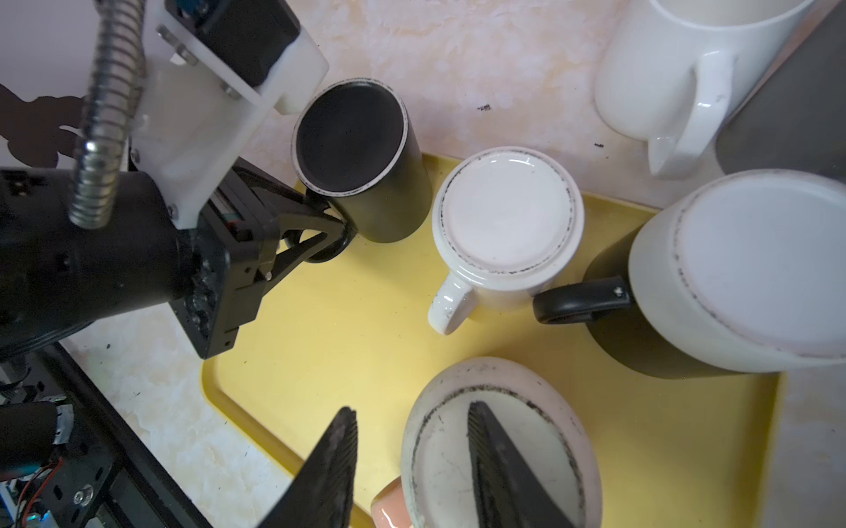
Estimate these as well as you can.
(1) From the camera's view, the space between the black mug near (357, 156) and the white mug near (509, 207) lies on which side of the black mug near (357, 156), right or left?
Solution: Right.
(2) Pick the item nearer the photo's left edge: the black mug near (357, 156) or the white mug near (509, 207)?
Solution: The black mug.
